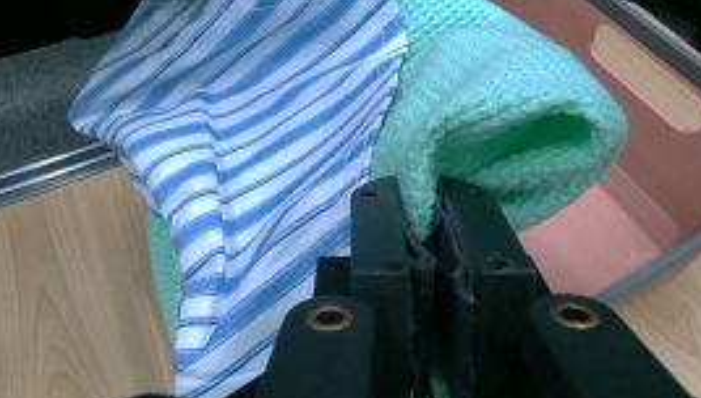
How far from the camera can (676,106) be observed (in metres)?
0.297

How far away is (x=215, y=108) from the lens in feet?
0.498

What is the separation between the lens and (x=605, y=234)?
319mm

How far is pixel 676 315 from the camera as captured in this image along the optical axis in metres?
0.296

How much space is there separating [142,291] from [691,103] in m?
0.305

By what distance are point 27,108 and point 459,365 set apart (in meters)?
1.375

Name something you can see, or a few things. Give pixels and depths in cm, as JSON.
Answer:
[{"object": "green cloth", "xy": [508, 119], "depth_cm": 9.7}, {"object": "striped cloth", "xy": [247, 134], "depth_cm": 14.6}]

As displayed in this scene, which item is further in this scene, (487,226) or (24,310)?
(24,310)

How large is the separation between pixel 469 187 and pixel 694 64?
0.814ft

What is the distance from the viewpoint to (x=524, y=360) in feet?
0.245

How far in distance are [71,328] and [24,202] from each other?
0.302 feet

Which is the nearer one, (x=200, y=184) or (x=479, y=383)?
(x=479, y=383)

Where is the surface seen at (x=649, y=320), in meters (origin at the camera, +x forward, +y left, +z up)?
(0.294, -0.158, -0.064)

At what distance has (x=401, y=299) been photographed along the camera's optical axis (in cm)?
7.6

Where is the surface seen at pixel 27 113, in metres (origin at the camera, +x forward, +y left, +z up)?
(1.230, 0.694, 0.183)

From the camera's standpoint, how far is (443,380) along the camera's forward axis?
89 mm

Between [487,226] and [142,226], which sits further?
[142,226]

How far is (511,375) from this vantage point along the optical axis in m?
0.077
